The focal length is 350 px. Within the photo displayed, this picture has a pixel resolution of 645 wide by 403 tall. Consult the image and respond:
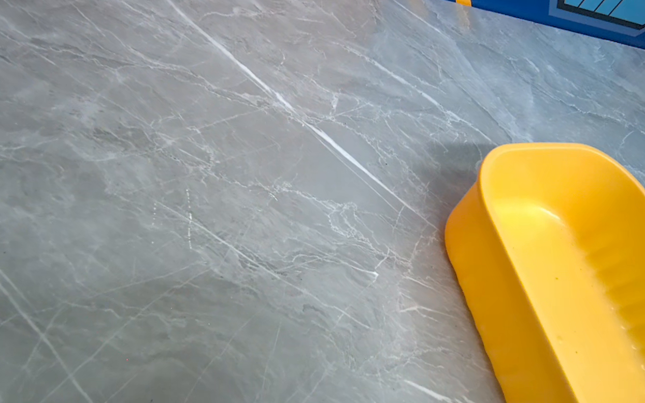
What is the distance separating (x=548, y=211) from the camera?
0.304m

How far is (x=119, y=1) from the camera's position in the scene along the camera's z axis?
31.1 centimetres

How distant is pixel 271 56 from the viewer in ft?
1.067

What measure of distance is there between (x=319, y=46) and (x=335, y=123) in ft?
0.304

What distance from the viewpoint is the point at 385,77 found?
0.355 metres

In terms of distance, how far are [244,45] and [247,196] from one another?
5.82 inches

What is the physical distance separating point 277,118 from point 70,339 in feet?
0.627

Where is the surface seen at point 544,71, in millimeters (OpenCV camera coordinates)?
(292, -157, 456)

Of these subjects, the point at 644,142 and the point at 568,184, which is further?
the point at 644,142

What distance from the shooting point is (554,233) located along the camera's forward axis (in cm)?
29.7

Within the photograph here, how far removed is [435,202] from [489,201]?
0.080m

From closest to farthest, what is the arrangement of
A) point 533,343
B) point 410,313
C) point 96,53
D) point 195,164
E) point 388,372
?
1. point 533,343
2. point 388,372
3. point 410,313
4. point 195,164
5. point 96,53

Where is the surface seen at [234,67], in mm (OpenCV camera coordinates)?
(-71, -102, 306)

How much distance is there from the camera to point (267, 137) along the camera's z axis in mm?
275

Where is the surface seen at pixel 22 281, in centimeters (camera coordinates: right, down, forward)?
(-15.2, 3.9, 18.4)

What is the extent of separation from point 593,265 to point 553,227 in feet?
0.143

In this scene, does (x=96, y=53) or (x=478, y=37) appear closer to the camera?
(x=96, y=53)

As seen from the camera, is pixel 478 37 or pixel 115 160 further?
pixel 478 37

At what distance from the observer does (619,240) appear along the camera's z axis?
0.266 metres

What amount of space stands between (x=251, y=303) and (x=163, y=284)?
0.049m

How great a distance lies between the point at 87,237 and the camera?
0.204 meters

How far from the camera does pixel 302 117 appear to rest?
0.973 ft

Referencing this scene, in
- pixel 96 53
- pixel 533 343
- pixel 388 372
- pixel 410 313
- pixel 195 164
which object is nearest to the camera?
pixel 533 343
